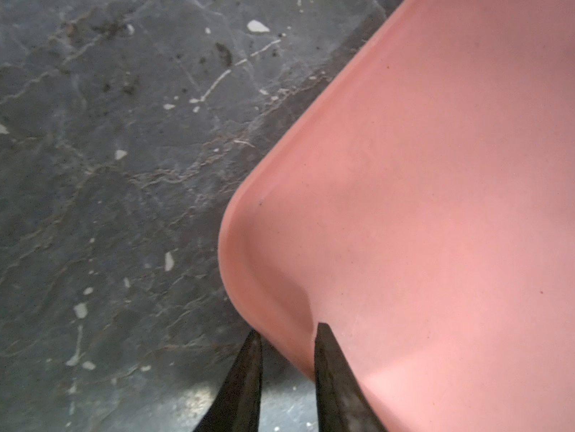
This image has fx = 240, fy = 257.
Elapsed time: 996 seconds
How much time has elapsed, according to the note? 996 seconds
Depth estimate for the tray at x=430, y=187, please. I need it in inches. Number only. 4.2
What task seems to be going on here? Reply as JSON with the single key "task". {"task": "grasping or moving a pink tray by its edge"}
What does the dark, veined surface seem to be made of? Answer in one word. Stone
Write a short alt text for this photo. Gripper at a pink tray's edge
